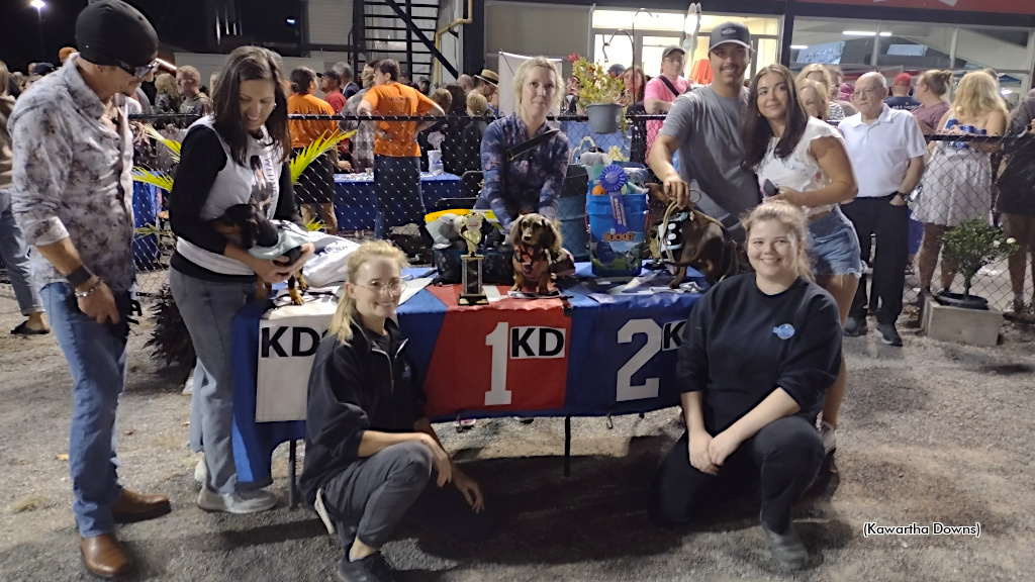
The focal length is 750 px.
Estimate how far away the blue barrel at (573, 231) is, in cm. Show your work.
Opposite edges: (570, 195), (576, 260)
Physical size ≈ 27.0 cm
Size in pixels = √((576 - 570)² + (260 - 195)²) = 65 px
Depth = focal length · physical size / size in pixels = 750 · 27.0 / 65 = 311.5 cm
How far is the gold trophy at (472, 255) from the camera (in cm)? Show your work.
Opposite edges: (473, 211), (473, 305)
Physical size ≈ 30.9 cm
Size in pixels = 305 - 211 = 94 px
Depth = focal length · physical size / size in pixels = 750 · 30.9 / 94 = 246.5 cm
